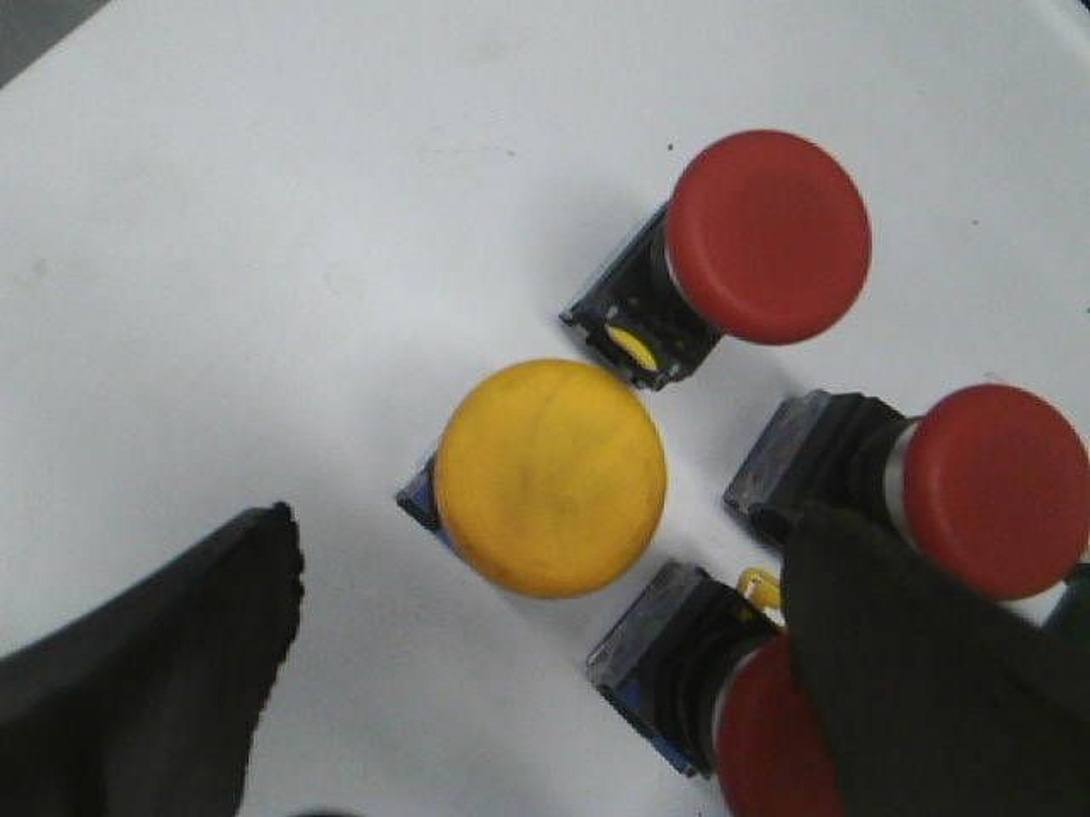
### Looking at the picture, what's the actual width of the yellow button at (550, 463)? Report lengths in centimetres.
3.8 cm.

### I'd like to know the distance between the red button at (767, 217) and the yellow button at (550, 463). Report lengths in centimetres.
5.8 cm.

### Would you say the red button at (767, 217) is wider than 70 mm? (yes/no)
No.

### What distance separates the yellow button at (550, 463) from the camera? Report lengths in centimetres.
13.3 cm.

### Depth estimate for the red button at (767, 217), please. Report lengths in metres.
0.147 m.

